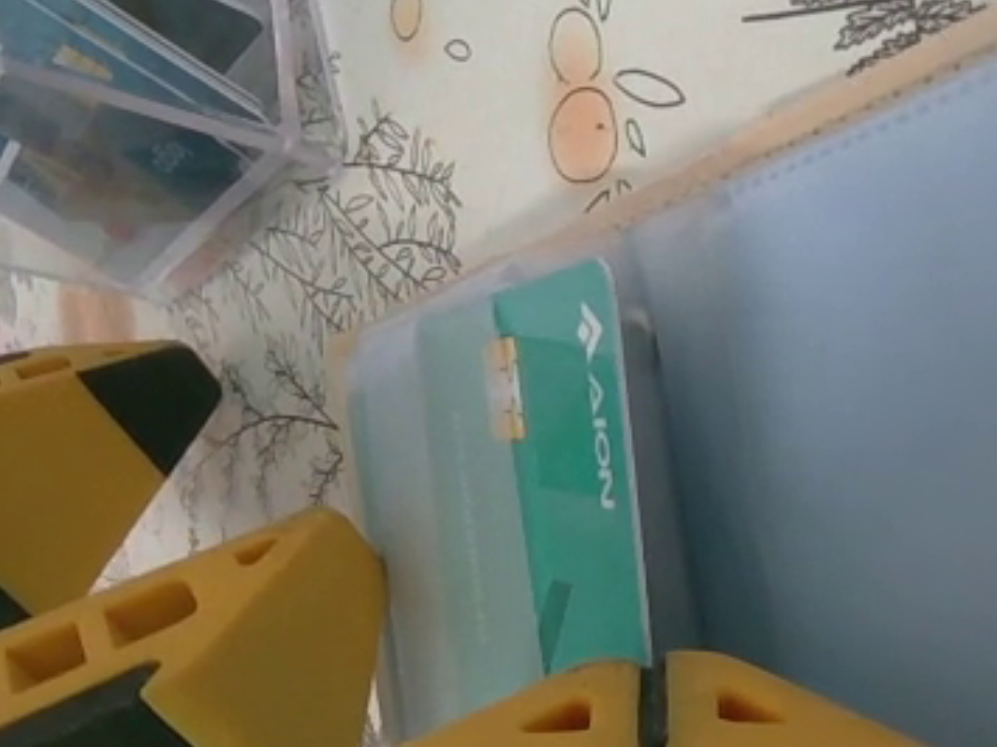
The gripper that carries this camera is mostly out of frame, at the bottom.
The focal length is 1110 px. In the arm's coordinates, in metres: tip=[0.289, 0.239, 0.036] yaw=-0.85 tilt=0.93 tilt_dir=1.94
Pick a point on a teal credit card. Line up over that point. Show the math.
Teal credit card: at (577, 442)
Going straight down, the gripper lands at: (779, 661)
Gap right in the picture: about -0.018 m
Gap up in the picture: about 0.019 m
Picture right, in the arm's axes = (cos(yaw), sin(yaw)) = (cos(-0.85), sin(-0.85)) = (0.660, -0.751)
Picture up, in the arm's axes = (-sin(yaw), cos(yaw)) = (0.751, 0.660)
Move = gap right * picture right + gap up * picture up = -0.018 * (0.660, -0.751) + 0.019 * (0.751, 0.660) = (0.002, 0.026) m
New position = tip + move = (0.289, 0.239) + (0.002, 0.026) = (0.291, 0.265) m
Distance to move = sqrt(0.002^2 + 0.026^2) = 0.026 m
Lined up already (within 0.02 m)? 0.026 >= 0.02, so no
